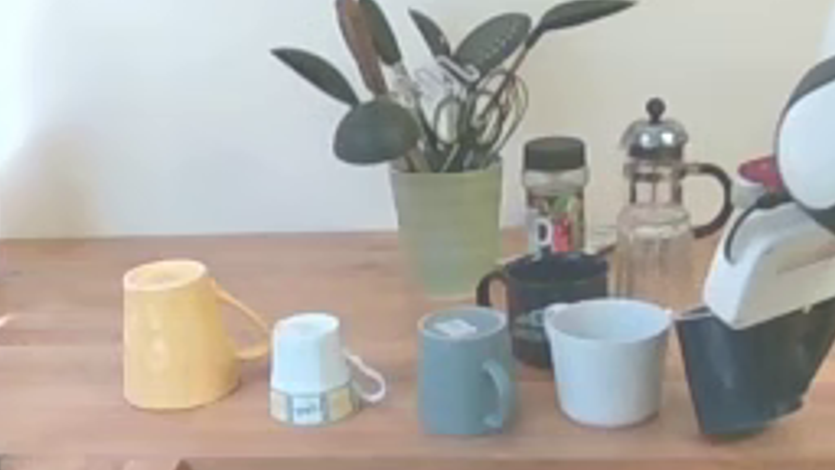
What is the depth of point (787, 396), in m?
0.98
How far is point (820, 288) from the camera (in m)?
0.90
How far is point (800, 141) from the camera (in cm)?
72.0
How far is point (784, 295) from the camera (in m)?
0.89
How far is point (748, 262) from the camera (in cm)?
85.2
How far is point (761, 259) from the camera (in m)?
0.85
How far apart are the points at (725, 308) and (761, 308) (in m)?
0.03
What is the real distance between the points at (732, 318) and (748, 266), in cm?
4.1
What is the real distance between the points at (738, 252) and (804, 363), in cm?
15.1
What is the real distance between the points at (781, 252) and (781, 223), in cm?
1.9
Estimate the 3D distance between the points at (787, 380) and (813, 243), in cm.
13.8
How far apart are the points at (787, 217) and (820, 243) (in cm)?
3.2
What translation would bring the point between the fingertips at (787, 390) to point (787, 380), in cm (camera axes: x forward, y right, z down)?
-2.6, -0.8, -0.7
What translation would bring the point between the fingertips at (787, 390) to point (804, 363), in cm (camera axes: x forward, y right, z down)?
-3.2, 0.3, -2.0
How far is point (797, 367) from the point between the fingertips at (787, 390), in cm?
3.8
